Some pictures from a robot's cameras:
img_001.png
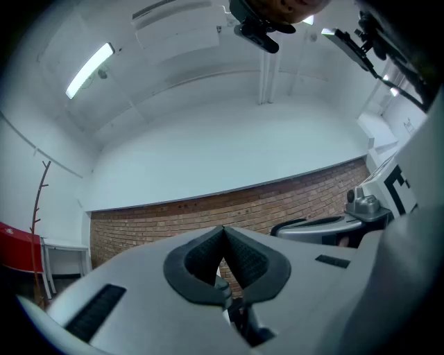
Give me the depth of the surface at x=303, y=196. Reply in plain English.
Depth: 1.037 meters.
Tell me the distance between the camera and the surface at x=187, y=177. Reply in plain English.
Close to 1.138 meters.
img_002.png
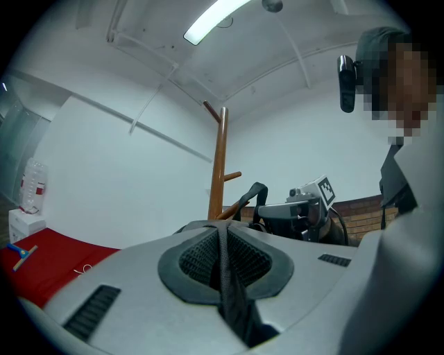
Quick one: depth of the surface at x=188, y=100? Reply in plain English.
The depth is 1.523 meters.
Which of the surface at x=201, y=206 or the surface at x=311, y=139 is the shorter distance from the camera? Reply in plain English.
Going with the surface at x=311, y=139.
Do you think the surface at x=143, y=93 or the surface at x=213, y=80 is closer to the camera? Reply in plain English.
Pretty sure it's the surface at x=143, y=93.
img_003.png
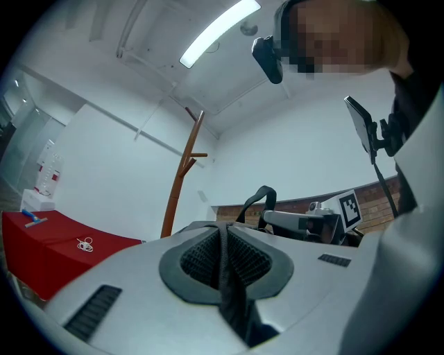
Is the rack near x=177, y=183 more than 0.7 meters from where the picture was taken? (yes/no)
no
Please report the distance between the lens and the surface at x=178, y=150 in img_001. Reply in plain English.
I'd estimate 1.324 meters.
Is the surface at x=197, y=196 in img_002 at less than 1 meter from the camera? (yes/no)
no
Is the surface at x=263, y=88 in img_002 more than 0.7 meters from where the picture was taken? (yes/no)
yes
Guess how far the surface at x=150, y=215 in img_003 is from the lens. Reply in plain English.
Its depth is about 1.171 meters.
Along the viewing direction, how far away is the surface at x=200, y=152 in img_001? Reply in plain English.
It's about 1.257 meters away.
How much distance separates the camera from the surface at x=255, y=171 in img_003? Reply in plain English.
Approximately 1.401 meters.
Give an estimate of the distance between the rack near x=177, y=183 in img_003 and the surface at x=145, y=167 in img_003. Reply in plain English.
The distance is about 1.268 meters.
